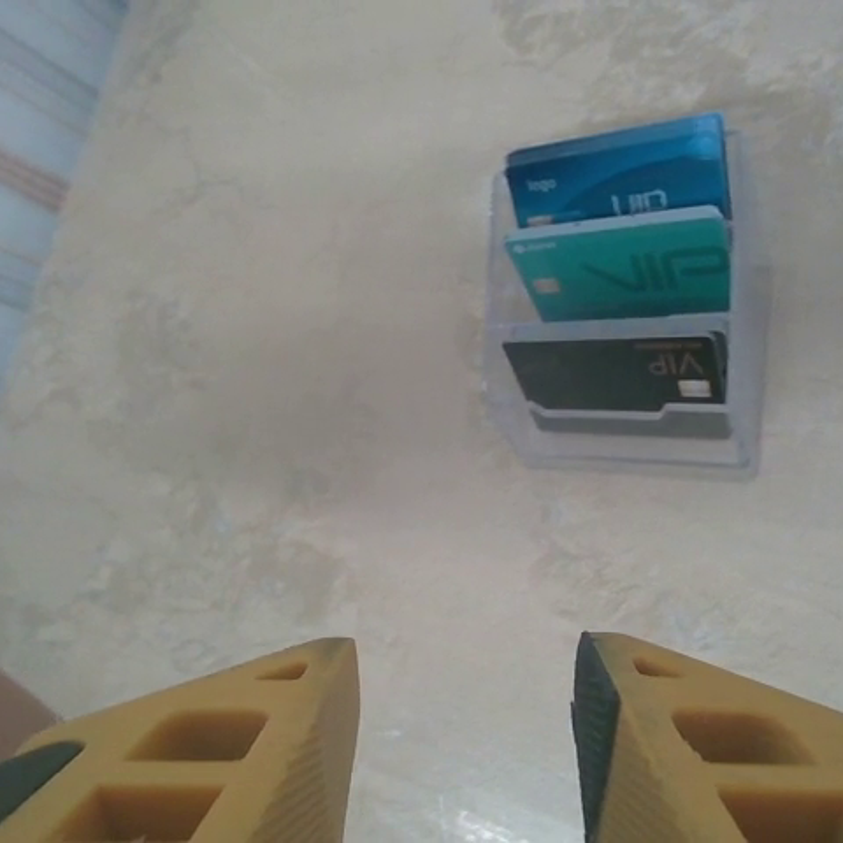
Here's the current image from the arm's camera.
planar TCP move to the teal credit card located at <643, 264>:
Right 6.5 cm / up 0.5 cm
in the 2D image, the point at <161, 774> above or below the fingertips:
Below
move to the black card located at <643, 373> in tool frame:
Right 6.6 cm / down 3.3 cm / forward 17.9 cm
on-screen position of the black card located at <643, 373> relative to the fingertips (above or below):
Above
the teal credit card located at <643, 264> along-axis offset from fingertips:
19.7 cm
